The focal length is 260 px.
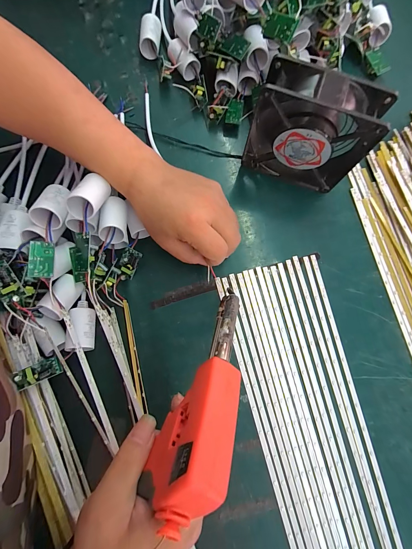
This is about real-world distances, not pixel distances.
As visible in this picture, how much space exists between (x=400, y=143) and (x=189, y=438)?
1.424ft

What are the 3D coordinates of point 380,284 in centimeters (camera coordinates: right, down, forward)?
(21.5, 1.3, 32.5)

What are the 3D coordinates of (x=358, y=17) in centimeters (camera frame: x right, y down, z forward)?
(19.9, -33.7, 34.4)

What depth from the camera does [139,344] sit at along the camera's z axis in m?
0.300

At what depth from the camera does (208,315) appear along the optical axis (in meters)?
0.310

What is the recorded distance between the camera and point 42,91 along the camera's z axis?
0.744ft

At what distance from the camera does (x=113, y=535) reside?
0.526 feet

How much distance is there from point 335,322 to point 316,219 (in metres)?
0.131

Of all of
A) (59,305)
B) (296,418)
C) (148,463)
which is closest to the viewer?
(148,463)

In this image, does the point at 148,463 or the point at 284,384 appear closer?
the point at 148,463

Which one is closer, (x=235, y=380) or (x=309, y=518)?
(x=235, y=380)

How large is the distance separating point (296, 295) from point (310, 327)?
1.60 inches

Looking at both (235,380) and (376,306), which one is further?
(376,306)

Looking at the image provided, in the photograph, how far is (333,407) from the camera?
0.973 ft

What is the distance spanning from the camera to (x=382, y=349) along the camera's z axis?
31.1cm

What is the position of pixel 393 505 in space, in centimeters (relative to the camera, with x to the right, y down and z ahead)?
(20.1, 24.8, 28.2)

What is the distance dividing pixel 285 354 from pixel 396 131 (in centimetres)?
33.6

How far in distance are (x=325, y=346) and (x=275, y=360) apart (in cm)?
6.2

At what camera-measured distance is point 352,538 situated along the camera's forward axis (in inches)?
10.75

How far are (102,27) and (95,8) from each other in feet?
0.139

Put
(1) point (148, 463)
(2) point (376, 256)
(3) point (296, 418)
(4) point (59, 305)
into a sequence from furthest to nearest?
1. (2) point (376, 256)
2. (3) point (296, 418)
3. (4) point (59, 305)
4. (1) point (148, 463)

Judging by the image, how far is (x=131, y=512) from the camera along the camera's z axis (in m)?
0.171

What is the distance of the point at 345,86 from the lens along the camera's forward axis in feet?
0.763
